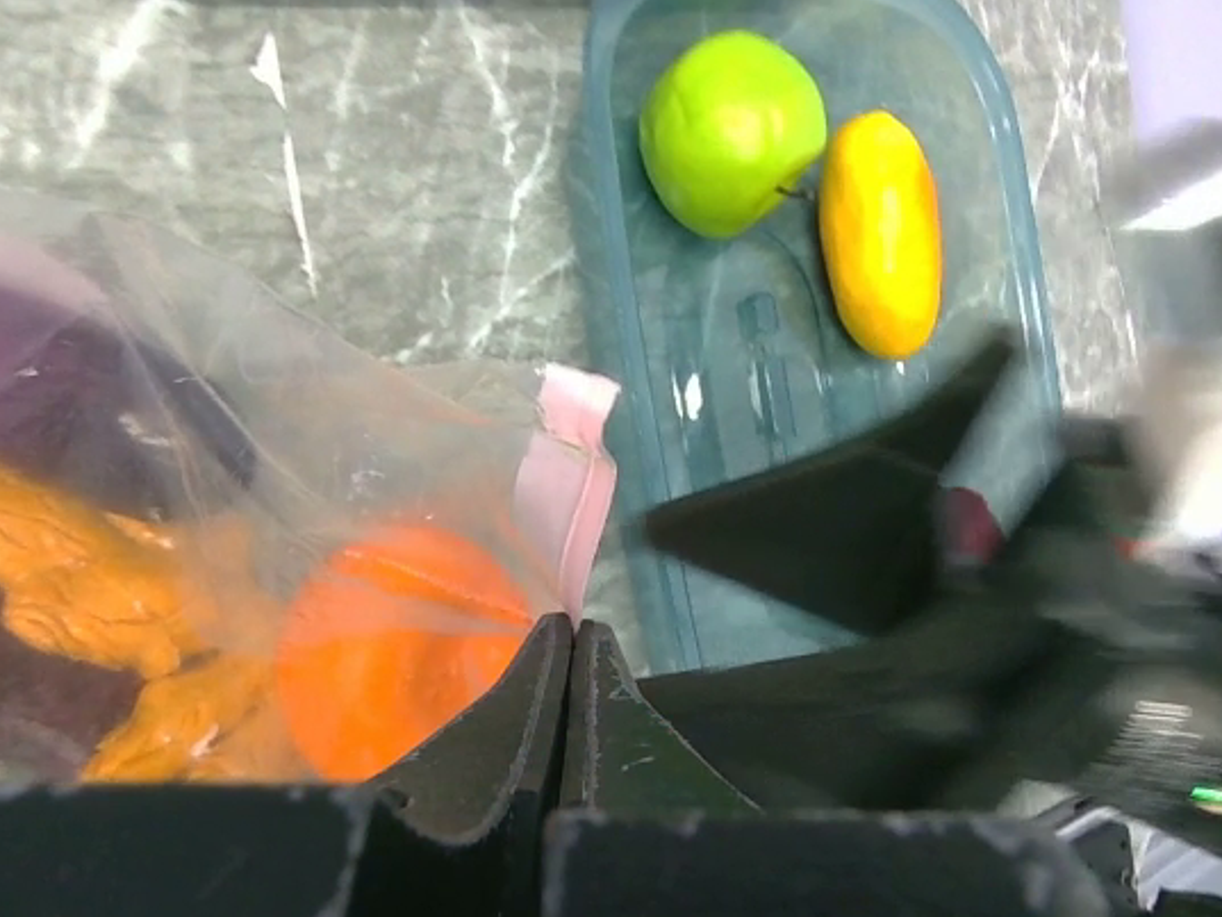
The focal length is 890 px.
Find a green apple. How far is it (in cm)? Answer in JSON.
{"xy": [733, 124], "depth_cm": 35.7}
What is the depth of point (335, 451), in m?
0.330
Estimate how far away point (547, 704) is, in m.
0.105
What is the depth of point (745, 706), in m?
0.165
